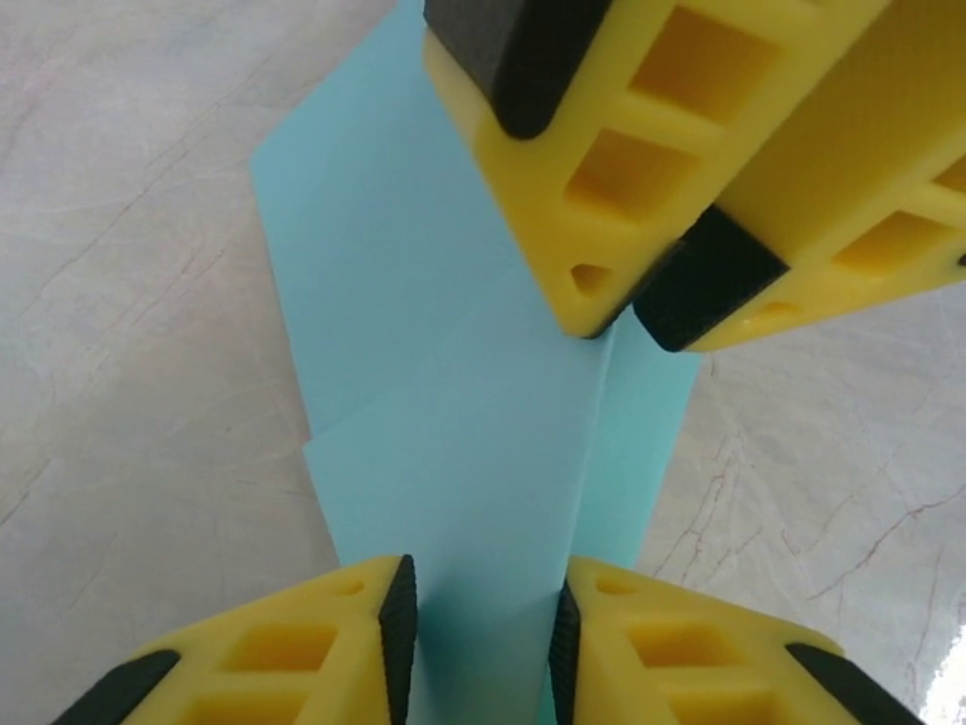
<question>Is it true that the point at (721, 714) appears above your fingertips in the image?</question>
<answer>No.</answer>
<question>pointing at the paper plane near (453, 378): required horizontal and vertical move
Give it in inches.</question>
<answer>Shift it 0.2 inches to the left and 0.8 inches up.</answer>
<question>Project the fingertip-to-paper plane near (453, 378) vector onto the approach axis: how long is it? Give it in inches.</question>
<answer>1.3 inches along the approach axis.</answer>
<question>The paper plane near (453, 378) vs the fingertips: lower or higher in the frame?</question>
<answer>In the frame, the paper plane near (453, 378) appears higher than the fingertips.</answer>
